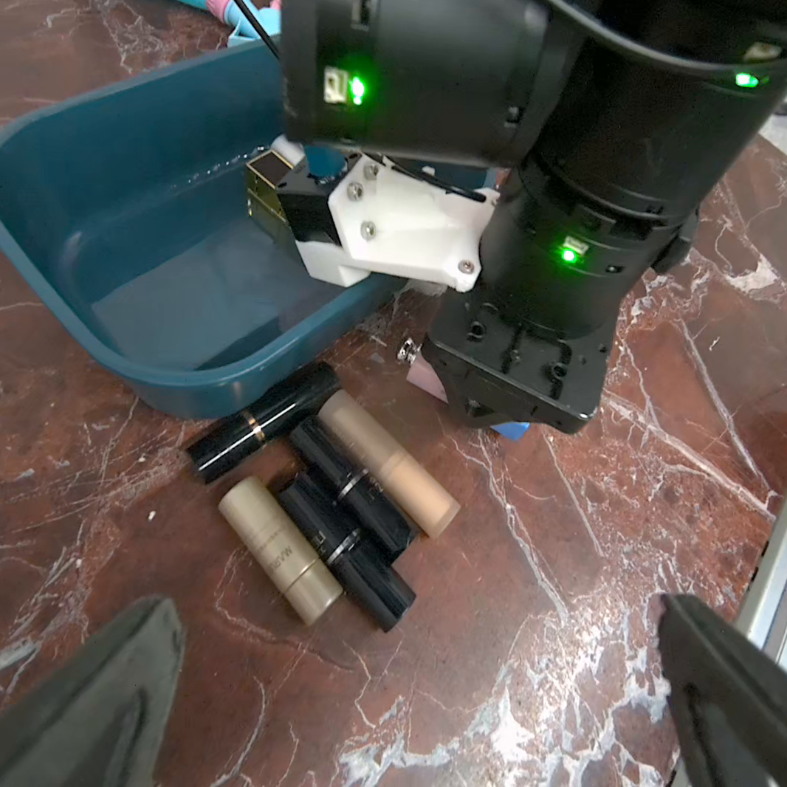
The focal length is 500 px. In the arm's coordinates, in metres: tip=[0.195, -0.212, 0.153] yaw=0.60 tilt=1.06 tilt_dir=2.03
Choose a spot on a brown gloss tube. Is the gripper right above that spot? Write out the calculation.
Brown gloss tube: at (376, 449)
Spot straight below the gripper: (328, 656)
Error right in the image ≈ 0.015 m
Error up in the image ≈ 0.083 m
Image right, in the arm's axes = (cos(yaw), sin(yaw)) = (cos(0.60), sin(0.60)) = (0.825, 0.565)
Image up, in the arm's axes = (-sin(yaw), cos(yaw)) = (-0.565, 0.825)
Move = error right × image right + error up × image up = 0.015 × (0.825, 0.565) + 0.083 × (-0.565, 0.825) = (-0.035, 0.077) m
New position = tip + move = (0.195, -0.212) + (-0.035, 0.077) = (0.160, -0.135) m
Length of the move = √((-0.035)² + 0.077²) = 0.085 m
Lined up (within 0.02 m)? 0.085 ≥ 0.02, so no
